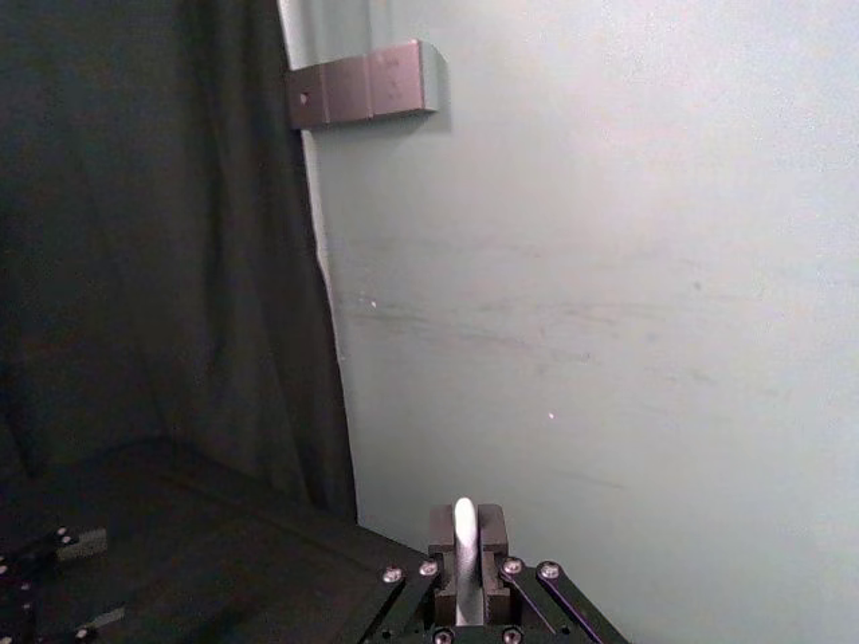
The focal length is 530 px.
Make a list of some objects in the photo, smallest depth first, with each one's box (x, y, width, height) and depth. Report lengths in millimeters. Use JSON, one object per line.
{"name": "metal bracket", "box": [287, 40, 153, 89], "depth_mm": 728}
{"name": "black curtain", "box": [0, 0, 354, 518], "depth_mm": 830}

